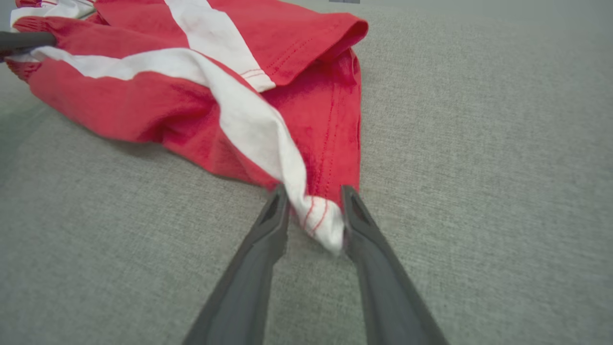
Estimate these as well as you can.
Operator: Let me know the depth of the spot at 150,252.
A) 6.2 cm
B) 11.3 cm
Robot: B
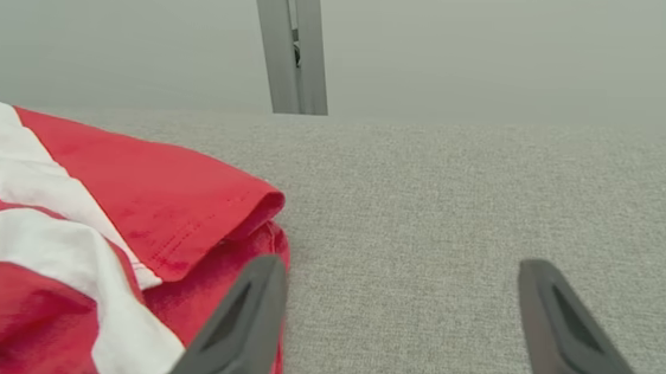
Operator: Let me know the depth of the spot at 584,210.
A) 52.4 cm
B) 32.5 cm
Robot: B
